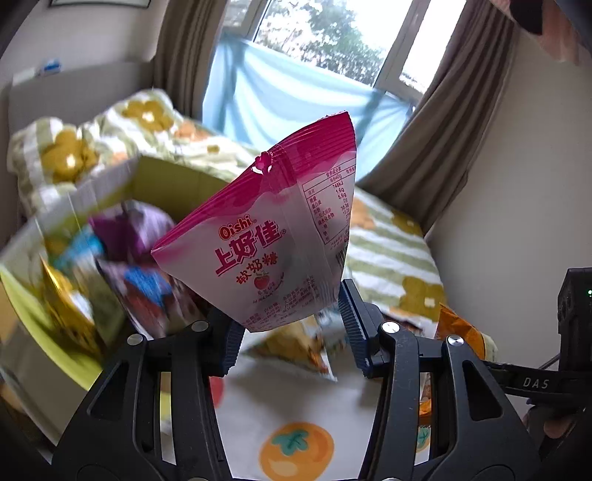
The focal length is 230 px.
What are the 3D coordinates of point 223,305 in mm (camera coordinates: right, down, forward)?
(-26, 28, 76)

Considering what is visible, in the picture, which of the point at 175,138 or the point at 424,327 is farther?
the point at 175,138

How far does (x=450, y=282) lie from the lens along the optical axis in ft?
3.010

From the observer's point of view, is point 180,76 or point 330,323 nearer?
point 330,323

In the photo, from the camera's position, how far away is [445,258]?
103.1cm

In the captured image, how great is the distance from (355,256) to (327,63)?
1174 millimetres

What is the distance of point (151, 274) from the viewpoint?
8.08 inches

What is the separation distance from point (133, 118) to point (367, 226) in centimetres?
125.9

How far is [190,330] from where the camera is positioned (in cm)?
7.0

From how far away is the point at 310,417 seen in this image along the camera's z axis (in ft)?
0.673

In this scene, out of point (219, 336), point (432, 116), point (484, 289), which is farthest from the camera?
point (432, 116)

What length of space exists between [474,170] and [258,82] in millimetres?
1417

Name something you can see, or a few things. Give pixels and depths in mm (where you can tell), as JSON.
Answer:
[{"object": "blue curtain", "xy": [289, 93], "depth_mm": 1260}, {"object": "orange snack bag", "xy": [463, 333]}, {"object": "yellow-green cardboard box", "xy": [111, 185], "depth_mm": 259}]

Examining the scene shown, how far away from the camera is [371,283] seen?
2.353ft

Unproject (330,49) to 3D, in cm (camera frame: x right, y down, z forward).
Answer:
(21.7, -110.1, 108.8)

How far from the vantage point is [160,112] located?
0.988 m

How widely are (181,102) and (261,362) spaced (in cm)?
155.0

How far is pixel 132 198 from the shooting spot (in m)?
0.319
